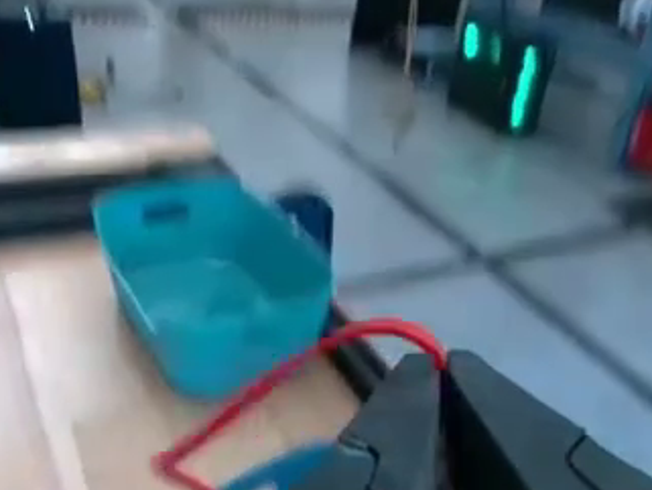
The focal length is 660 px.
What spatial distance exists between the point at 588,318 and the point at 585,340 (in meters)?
0.126

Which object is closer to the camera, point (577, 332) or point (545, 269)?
point (577, 332)

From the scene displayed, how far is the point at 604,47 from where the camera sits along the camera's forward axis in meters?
2.985

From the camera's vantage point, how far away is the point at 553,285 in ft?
6.792

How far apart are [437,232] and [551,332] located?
60.3 centimetres

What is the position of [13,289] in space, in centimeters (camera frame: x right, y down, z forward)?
(-20.2, 3.0, 44.1)

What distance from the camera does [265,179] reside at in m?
2.564

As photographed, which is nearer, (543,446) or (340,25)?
(543,446)

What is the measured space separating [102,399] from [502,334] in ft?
5.211

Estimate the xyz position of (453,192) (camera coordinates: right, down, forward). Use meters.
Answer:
(0.512, -0.207, 2.618)

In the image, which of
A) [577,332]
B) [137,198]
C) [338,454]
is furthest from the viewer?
[577,332]

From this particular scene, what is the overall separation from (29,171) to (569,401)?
140.5cm

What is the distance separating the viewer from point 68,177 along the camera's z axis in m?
0.558

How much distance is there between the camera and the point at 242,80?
351.8 centimetres

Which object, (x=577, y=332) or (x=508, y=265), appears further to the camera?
(x=508, y=265)

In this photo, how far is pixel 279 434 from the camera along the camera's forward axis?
347 mm

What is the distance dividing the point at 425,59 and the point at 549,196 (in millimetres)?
1434

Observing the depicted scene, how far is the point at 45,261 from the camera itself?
1.549 ft

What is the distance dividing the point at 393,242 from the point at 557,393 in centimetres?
79.7

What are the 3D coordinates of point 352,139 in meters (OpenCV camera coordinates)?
(0.125, -0.473, 3.024)

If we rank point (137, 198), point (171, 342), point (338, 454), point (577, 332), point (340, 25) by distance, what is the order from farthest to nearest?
point (340, 25), point (577, 332), point (137, 198), point (171, 342), point (338, 454)

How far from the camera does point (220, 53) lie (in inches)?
146.84

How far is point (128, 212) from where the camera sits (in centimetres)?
43.6
